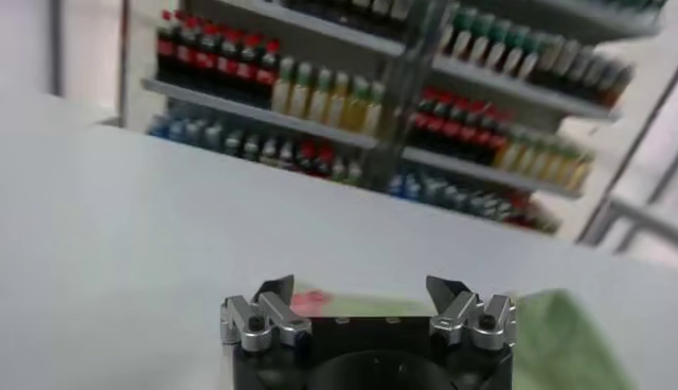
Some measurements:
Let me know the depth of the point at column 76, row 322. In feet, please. 0.8 feet
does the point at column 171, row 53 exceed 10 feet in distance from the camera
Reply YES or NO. NO
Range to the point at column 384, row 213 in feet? 1.8 feet
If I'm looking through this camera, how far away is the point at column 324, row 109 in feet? 4.5 feet
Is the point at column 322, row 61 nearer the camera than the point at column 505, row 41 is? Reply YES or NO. NO
